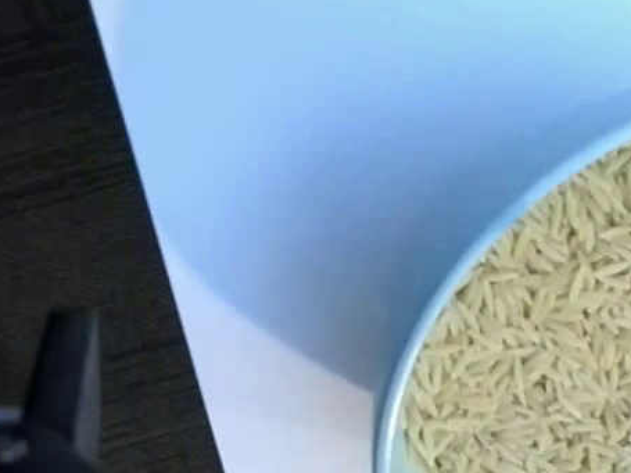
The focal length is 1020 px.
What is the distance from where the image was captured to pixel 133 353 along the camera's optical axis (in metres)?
0.949

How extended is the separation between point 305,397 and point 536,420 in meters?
0.062

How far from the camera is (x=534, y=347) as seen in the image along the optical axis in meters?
0.279

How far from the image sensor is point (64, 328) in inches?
5.63

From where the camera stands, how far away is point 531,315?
27.5cm

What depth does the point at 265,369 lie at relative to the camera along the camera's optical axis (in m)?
0.276

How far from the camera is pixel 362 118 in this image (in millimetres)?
256

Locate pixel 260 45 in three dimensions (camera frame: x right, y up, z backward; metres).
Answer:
(-0.014, 0.046, -0.244)

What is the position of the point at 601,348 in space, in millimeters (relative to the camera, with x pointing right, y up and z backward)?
(74, -30, -282)

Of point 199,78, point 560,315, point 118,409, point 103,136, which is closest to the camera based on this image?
point 199,78

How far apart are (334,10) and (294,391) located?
0.337ft

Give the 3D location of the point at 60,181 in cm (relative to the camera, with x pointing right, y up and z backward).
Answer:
(-22.7, 4.9, -88.4)

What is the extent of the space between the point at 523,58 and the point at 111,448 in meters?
0.802

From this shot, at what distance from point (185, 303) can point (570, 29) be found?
0.384 ft

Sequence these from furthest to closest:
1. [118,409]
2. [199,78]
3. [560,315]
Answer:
[118,409], [560,315], [199,78]

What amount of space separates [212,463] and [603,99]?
2.638 ft

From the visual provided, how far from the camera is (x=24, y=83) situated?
85.2 cm

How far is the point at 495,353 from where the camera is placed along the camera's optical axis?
0.909 feet

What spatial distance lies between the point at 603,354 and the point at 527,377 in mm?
21

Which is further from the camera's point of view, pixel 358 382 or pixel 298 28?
pixel 358 382

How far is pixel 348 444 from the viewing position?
28.7 centimetres
